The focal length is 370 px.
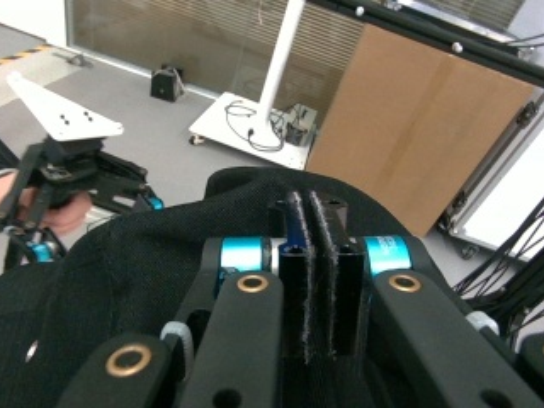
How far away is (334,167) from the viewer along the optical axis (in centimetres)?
191.3

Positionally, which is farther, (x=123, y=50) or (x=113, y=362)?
(x=123, y=50)

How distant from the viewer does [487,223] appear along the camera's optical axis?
185.2cm

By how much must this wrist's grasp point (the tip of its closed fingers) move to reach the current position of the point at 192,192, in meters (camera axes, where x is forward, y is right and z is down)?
(1.612, -0.377, -0.058)

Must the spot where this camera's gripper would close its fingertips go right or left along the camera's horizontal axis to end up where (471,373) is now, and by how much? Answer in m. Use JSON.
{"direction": "right", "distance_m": 0.019}

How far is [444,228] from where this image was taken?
1999mm

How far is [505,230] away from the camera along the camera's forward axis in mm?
1850

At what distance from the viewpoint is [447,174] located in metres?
1.788

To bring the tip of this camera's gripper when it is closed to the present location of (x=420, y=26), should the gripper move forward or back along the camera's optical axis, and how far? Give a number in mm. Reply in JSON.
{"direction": "forward", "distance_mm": 787}

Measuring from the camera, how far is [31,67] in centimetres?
223.4

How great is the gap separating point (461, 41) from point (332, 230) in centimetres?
98.9

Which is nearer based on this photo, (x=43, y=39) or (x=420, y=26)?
(x=420, y=26)

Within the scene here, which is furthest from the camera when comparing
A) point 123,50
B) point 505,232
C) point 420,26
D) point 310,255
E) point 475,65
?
point 123,50

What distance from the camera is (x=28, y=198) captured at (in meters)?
0.320

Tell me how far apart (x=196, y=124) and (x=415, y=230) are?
52.27 inches

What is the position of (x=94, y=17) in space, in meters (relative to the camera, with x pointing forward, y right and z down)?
(2.456, -1.197, -1.256)

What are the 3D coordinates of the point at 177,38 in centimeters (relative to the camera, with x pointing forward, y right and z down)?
(239.9, -61.7, -108.5)

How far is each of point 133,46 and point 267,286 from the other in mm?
2829

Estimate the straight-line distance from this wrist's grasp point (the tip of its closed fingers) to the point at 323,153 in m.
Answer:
1.811

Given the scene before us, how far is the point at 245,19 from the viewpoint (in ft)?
7.344

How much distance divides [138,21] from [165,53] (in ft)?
0.835

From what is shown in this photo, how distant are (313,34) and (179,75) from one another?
0.888 meters

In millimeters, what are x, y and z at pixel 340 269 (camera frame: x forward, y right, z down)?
(82, 15, 14)

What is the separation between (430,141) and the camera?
5.653 feet

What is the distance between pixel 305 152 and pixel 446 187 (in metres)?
0.776

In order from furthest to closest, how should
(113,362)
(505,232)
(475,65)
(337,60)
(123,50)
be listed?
(123,50)
(337,60)
(505,232)
(475,65)
(113,362)

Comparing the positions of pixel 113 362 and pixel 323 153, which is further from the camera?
pixel 323 153
